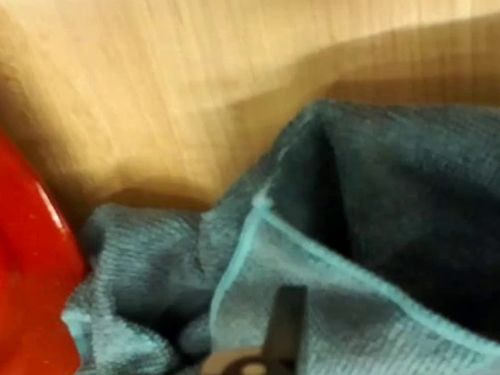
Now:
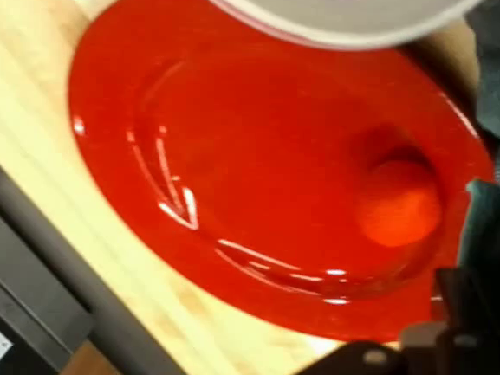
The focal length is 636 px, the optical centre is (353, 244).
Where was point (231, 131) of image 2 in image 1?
out of view
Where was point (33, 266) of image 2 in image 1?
out of view
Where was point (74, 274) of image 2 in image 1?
out of view
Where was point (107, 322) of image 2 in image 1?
out of view
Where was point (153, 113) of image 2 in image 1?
out of view
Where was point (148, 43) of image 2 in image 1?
out of view
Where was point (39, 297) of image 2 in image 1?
out of view
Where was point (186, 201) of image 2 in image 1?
out of view
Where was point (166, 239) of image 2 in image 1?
out of view
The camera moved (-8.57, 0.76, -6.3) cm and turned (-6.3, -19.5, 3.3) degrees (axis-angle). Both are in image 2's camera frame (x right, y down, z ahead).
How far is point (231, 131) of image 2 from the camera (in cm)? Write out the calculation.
Match in image 1: out of view, so can't triangulate
Estimated depth ≈ 36.0 cm
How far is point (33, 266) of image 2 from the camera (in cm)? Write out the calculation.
Match in image 1: out of view, so can't triangulate
Estimated depth ≈ 271.0 cm
